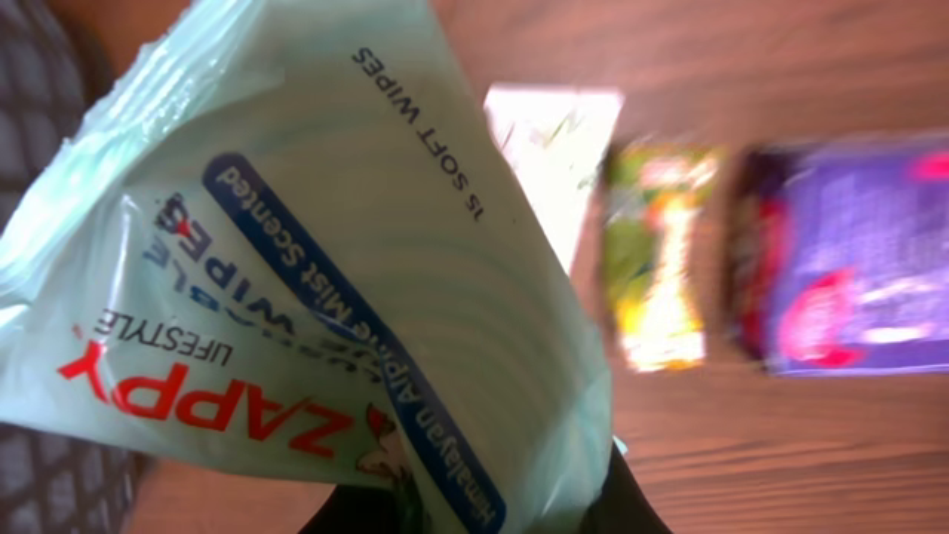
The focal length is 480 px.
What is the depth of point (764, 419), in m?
0.34
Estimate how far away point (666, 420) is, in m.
0.34
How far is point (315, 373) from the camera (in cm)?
7.4
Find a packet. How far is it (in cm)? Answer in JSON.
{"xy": [660, 175], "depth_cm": 25.5}
